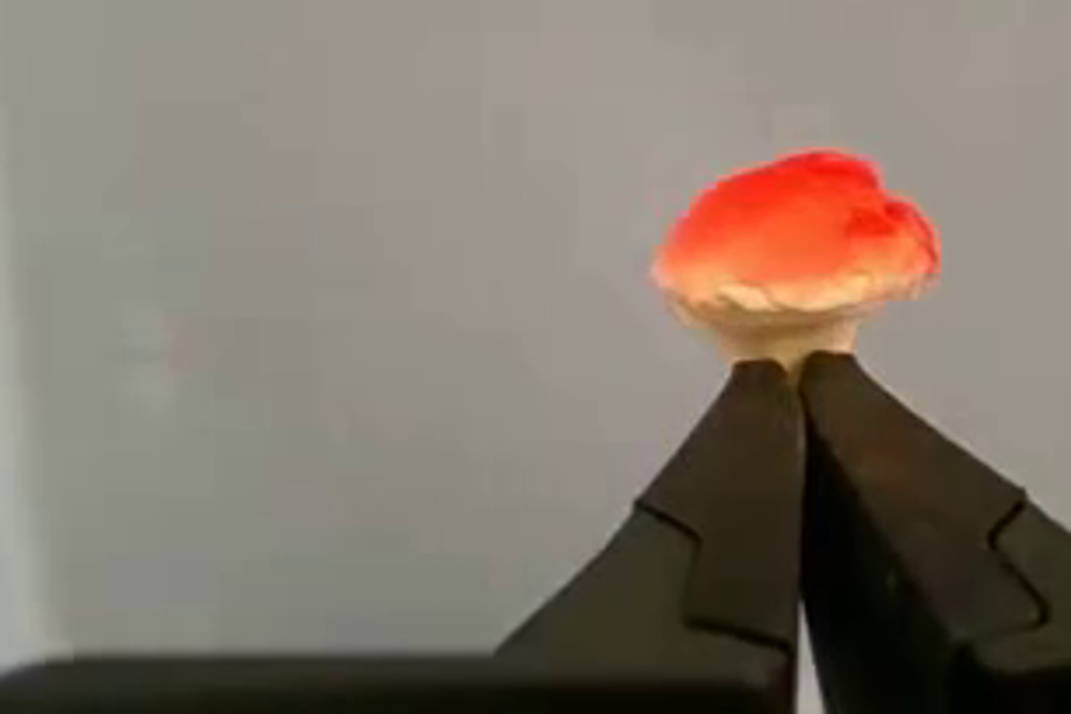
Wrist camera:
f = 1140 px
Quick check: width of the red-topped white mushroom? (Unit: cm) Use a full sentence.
The breadth of the red-topped white mushroom is about 2.2 centimetres.
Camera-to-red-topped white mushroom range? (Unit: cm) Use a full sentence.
The estimated depth of the red-topped white mushroom from the camera is 10.2 centimetres.
